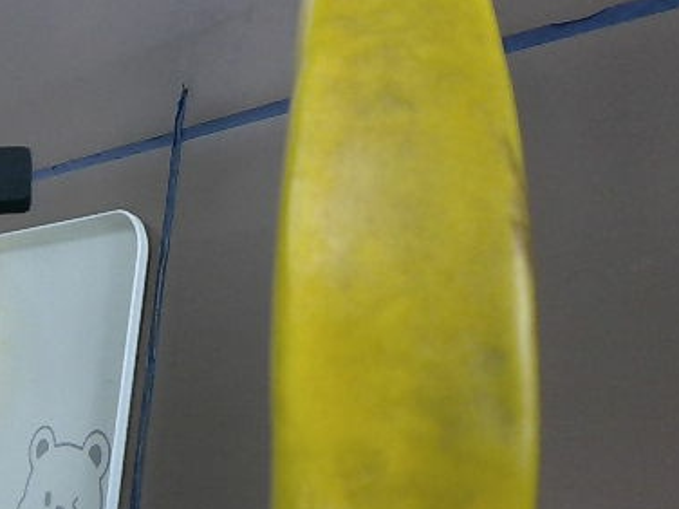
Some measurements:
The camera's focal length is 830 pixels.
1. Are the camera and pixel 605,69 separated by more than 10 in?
yep
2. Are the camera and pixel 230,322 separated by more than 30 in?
nope
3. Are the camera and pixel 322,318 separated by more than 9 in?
nope
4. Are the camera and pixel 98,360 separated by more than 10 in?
yep
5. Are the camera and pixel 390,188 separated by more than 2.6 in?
yep
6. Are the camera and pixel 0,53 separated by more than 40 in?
nope
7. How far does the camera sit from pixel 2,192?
11.0 in
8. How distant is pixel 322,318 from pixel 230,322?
16.3 in
